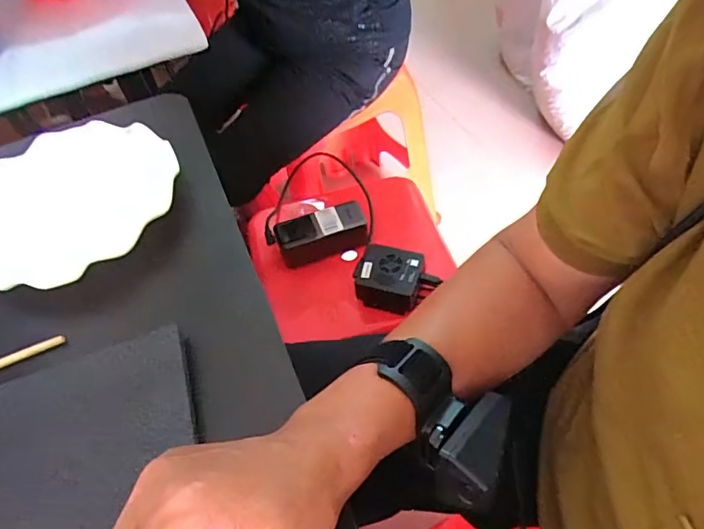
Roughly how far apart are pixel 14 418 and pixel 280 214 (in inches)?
20.76

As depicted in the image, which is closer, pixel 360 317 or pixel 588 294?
pixel 588 294

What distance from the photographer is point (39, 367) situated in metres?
0.33

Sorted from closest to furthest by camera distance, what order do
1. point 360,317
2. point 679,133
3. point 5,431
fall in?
point 679,133
point 5,431
point 360,317

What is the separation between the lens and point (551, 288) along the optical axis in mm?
334

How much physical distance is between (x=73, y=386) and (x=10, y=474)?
0.06 m

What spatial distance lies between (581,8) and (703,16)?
1.26m

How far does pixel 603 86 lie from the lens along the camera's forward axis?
1.37 meters

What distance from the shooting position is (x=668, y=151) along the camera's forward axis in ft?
0.75

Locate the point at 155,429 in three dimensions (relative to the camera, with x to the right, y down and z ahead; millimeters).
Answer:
(-118, 99, 296)

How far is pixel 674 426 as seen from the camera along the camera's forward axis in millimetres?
232

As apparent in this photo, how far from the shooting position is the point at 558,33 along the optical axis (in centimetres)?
131.2

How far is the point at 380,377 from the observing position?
0.896 feet

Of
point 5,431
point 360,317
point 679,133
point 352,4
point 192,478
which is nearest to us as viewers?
point 192,478

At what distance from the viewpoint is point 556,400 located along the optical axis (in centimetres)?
34.8

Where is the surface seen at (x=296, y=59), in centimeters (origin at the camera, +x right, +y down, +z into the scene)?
(-9.8, -36.3, 87.4)

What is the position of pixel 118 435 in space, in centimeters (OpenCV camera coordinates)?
(-14.1, 10.4, 29.8)

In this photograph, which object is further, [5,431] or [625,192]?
[5,431]

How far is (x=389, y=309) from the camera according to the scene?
2.133ft

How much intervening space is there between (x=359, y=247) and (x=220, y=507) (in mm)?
556

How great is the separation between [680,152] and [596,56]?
1.29 meters

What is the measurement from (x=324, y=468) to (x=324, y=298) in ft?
1.56

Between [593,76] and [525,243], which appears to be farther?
[593,76]
